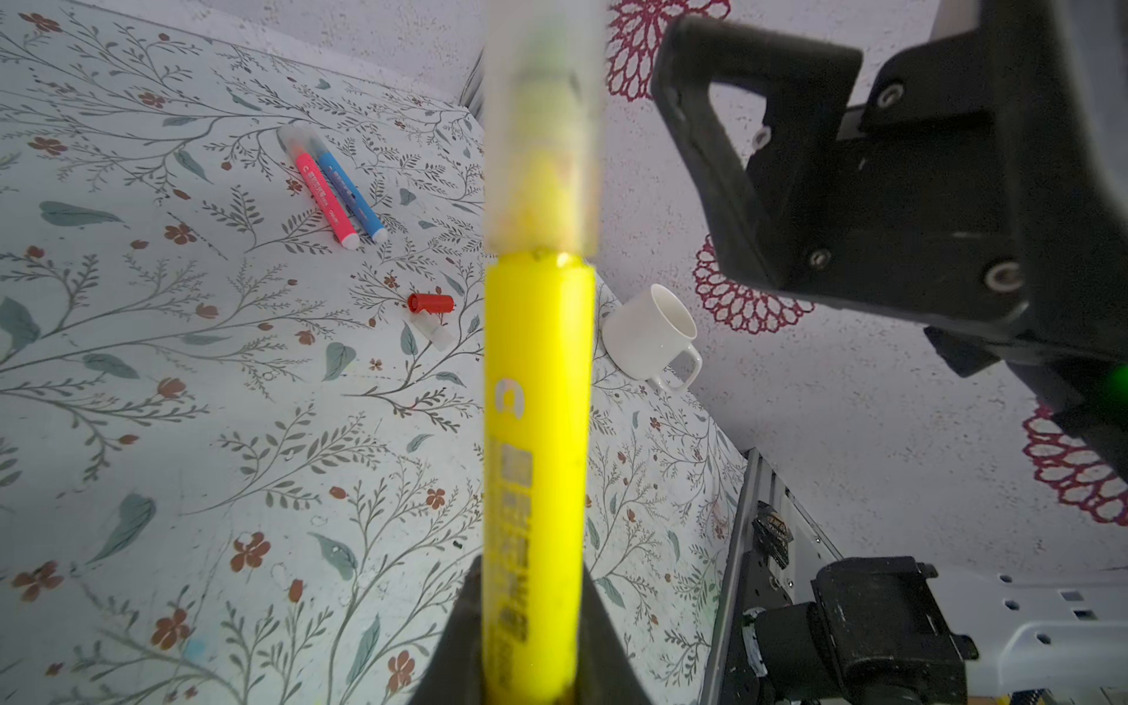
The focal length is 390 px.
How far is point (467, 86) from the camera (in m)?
0.695
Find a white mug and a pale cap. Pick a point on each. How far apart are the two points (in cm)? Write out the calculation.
White mug: pixel (650, 332), depth ≈ 47.4 cm
Pale cap: pixel (435, 332), depth ≈ 35.2 cm
Difference across the image ≈ 22.7 cm
Depth difference = 47.4 - 35.2 = 12.2 cm
Total distance = √(difference across the image² + depth difference²) = √(22.7² + 12.2²) = 25.8 cm
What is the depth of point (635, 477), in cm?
41.2
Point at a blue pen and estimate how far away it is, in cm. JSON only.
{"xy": [351, 189], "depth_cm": 36.9}
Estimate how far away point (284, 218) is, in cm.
32.3
